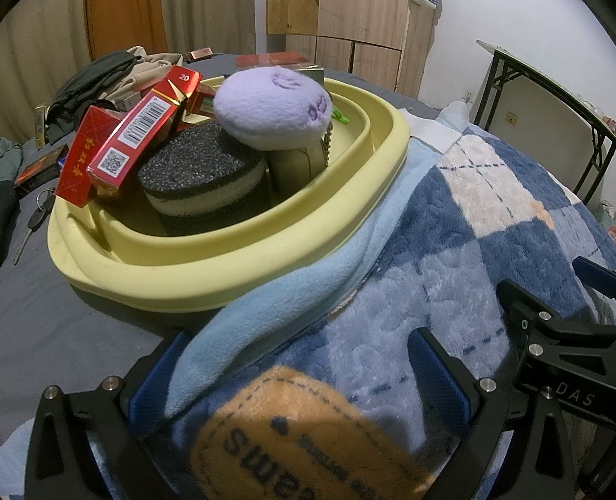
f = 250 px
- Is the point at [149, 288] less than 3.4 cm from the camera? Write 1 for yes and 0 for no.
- 0
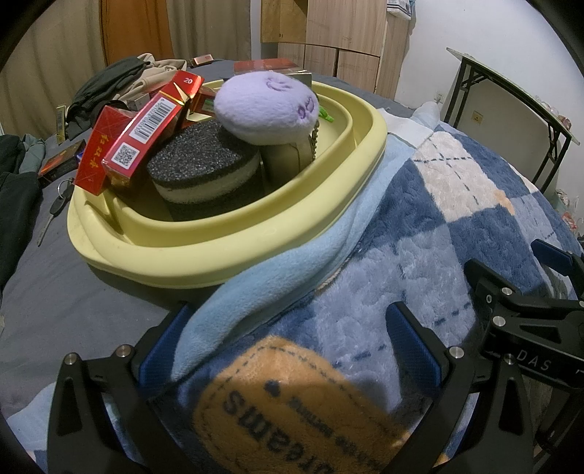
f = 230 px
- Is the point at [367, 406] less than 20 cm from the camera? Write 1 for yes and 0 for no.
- 1
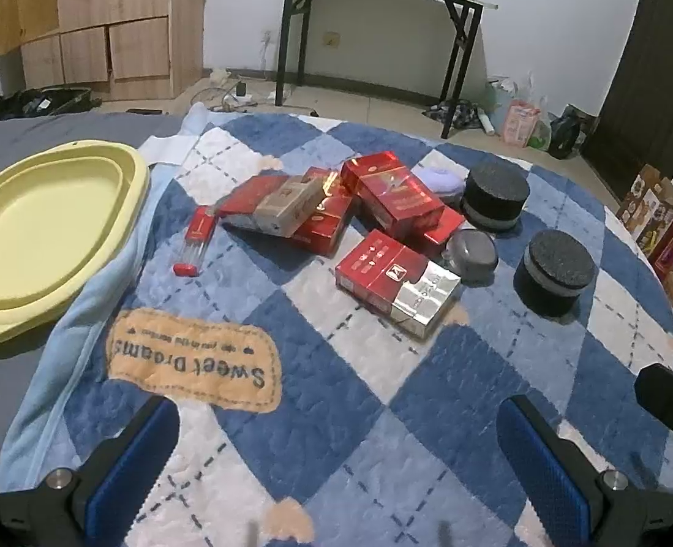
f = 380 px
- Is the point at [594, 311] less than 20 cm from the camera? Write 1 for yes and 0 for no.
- 0
